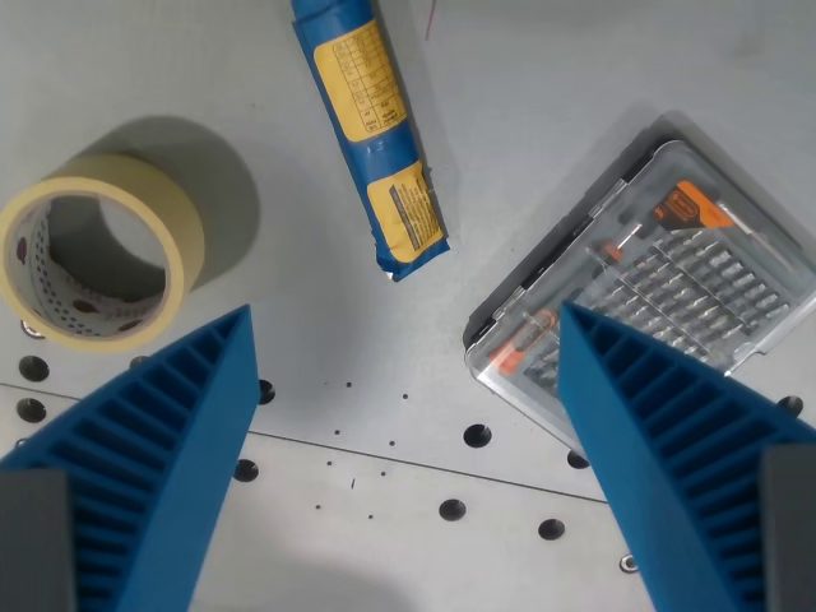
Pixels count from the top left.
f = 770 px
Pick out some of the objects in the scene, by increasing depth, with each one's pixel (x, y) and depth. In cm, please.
blue and yellow package: [347, 55]; 36.9 cm
beige masking tape roll: [68, 313]; 41.8 cm
clear plastic screwdriver case: [675, 253]; 42.3 cm

